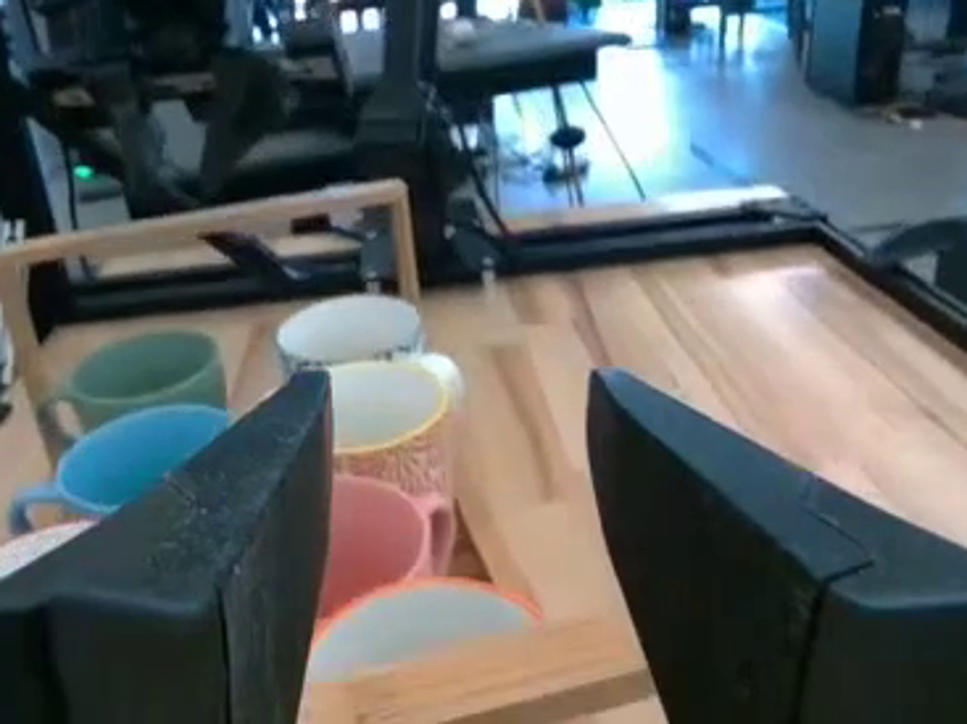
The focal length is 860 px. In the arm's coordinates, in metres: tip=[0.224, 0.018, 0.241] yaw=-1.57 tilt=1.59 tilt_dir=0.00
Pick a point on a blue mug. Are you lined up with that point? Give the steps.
Blue mug: pixel (122, 459)
Going straight down, the gripper lands: below the picture
Gap right in the picture ≈ -0.166 m
Gap up in the picture ≈ 0.276 m
Picture right, in the arm's axes = (cos(yaw), sin(yaw)) = (cos(-1.57), sin(-1.57)) = (0.001, -1.000)
Picture up, in the arm's axes = (-sin(yaw), cos(yaw)) = (1.000, 0.001)
Move = gap right × picture right + gap up × picture up = -0.166 × (0.001, -1.000) + 0.276 × (1.000, 0.001) = (0.276, 0.166) m
Target = tip + move = (0.224, 0.018) + (0.276, 0.166) = (0.500, 0.184) m
Distance to move = √(0.276² + 0.166²) = 0.322 m
Lined up (within 0.02 m)? 0.322 ≥ 0.02, so no
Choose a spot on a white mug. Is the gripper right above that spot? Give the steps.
White mug: pixel (414, 617)
Going straight down, the gripper lands: below the picture
Gap right in the picture ≈ -0.019 m
Gap up in the picture ≈ 0.137 m
Picture right, in the arm's axes = (cos(yaw), sin(yaw)) = (cos(-1.57), sin(-1.57)) = (0.001, -1.000)
Picture up, in the arm's axes = (-sin(yaw), cos(yaw)) = (1.000, 0.001)
Move = gap right × picture right + gap up × picture up = -0.019 × (0.001, -1.000) + 0.137 × (1.000, 0.001) = (0.137, 0.019) m
Target = tip + move = (0.224, 0.018) + (0.137, 0.019) = (0.361, 0.037) m
Distance to move = √(0.137² + 0.019²) = 0.138 m
Lined up (within 0.02 m)? 0.138 ≥ 0.02, so no
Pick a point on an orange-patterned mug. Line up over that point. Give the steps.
Orange-patterned mug: pixel (391, 406)
Going straight down, the gripper lands: below the picture
Gap right in the picture ≈ -0.029 m
Gap up in the picture ≈ 0.296 m
Picture right, in the arm's axes = (cos(yaw), sin(yaw)) = (cos(-1.57), sin(-1.57)) = (0.001, -1.000)
Picture up, in the arm's axes = (-sin(yaw), cos(yaw)) = (1.000, 0.001)
Move = gap right × picture right + gap up × picture up = -0.029 × (0.001, -1.000) + 0.296 × (1.000, 0.001) = (0.296, 0.029) m
Target = tip + move = (0.224, 0.018) + (0.296, 0.029) = (0.520, 0.047) m
Distance to move = √(0.296² + 0.029²) = 0.297 m
Already lined up (within 0.02 m)? 0.297 ≥ 0.02, so no
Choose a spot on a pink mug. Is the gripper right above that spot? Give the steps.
Pink mug: pixel (391, 527)
Going straight down, the gripper lands: below the picture
Gap right in the picture ≈ -0.029 m
Gap up in the picture ≈ 0.205 m
Picture right, in the arm's axes = (cos(yaw), sin(yaw)) = (cos(-1.57), sin(-1.57)) = (0.001, -1.000)
Picture up, in the arm's axes = (-sin(yaw), cos(yaw)) = (1.000, 0.001)
Move = gap right × picture right + gap up × picture up = -0.029 × (0.001, -1.000) + 0.205 × (1.000, 0.001) = (0.205, 0.029) m
Target = tip + move = (0.224, 0.018) + (0.205, 0.029) = (0.429, 0.047) m
Distance to move = √(0.205² + 0.029²) = 0.207 m
Lined up (within 0.02 m)? 0.207 ≥ 0.02, so no
